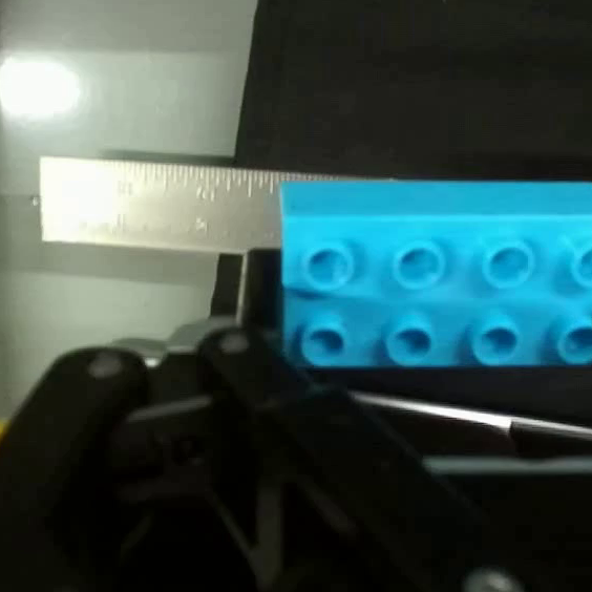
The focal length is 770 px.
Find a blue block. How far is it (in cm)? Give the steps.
Location: (444, 273)
Edges: (458, 183), (458, 365)
Size in pixels = 365 − 183 = 182 px
Actual size ≈ 3.6 cm
Depth = focal length × actual size / size in pixels = 770 × 3.6 / 182 = 15.2 cm
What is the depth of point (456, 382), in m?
0.26
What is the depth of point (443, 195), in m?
0.15
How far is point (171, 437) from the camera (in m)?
0.11
